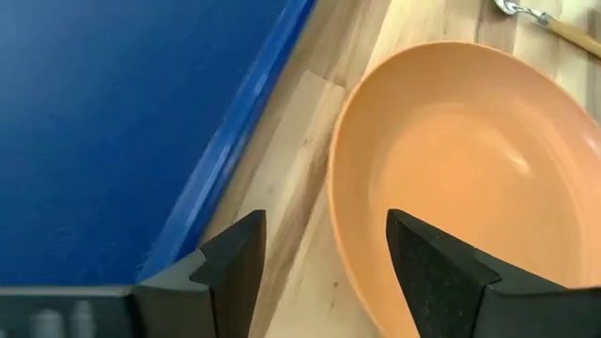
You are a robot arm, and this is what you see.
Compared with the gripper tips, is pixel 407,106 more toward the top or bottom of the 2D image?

Top.

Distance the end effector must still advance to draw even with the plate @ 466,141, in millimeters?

Approximately 153 mm.

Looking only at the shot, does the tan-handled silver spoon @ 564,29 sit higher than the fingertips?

Yes.

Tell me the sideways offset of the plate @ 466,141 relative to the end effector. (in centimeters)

Right: 12.7 cm.

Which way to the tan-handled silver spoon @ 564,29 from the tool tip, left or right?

Right.

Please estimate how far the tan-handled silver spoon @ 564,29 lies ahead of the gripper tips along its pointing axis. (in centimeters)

Approximately 26.6 cm.

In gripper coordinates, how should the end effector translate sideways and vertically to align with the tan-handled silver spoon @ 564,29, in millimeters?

Right: 274 mm, up: 90 mm.

